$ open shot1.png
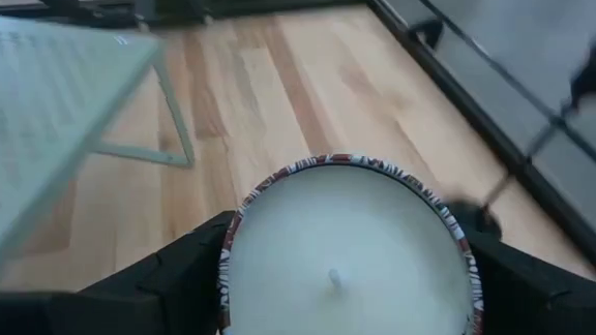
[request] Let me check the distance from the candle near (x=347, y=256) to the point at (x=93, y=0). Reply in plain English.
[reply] The actual distance between the candle near (x=347, y=256) and the point at (x=93, y=0) is close to 685 mm.
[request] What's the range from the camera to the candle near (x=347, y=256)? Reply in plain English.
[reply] The candle near (x=347, y=256) has a depth from the camera of 90 mm.
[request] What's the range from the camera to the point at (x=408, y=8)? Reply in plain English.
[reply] The distance from the camera to the point at (x=408, y=8) is 2398 mm.
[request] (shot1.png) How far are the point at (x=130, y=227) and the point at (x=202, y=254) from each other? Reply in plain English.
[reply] The distance separating the point at (x=130, y=227) and the point at (x=202, y=254) is roughly 296 mm.
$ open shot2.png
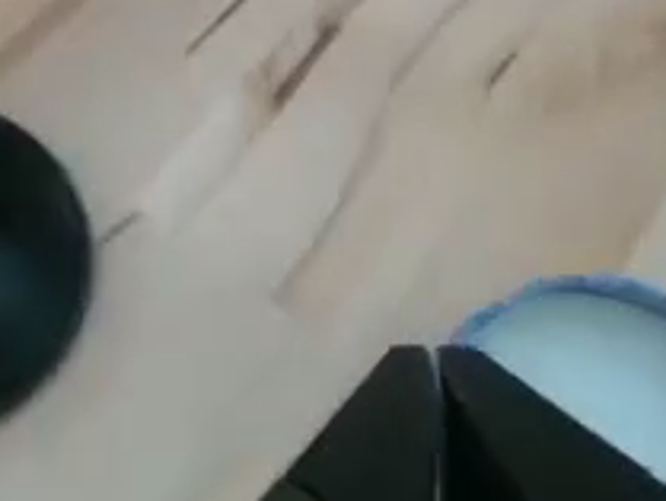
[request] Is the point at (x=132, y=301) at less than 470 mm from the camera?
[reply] yes
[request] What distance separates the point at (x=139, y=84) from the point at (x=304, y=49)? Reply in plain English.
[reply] Going straight from the point at (x=139, y=84) to the point at (x=304, y=49) covers 39 mm.
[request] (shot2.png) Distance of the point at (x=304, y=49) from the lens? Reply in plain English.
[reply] Relative to the camera, the point at (x=304, y=49) sits at a depth of 241 mm.
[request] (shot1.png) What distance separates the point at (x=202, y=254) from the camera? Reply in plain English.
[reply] Seen from the camera, the point at (x=202, y=254) lies at a depth of 75 mm.
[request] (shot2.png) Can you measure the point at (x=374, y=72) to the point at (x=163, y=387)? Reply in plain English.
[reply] As the crow flies, the point at (x=374, y=72) to the point at (x=163, y=387) is 89 mm.
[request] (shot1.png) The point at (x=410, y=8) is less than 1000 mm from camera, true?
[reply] no
